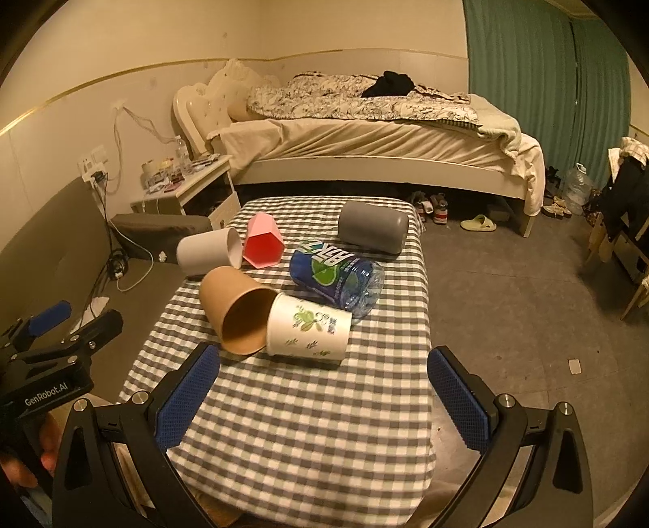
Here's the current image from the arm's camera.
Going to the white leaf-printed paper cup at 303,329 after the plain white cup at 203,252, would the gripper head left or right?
Right.

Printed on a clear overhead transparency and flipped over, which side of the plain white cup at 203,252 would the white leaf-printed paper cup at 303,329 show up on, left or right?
Left.

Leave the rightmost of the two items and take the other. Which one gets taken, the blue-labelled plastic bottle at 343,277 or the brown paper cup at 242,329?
The brown paper cup.

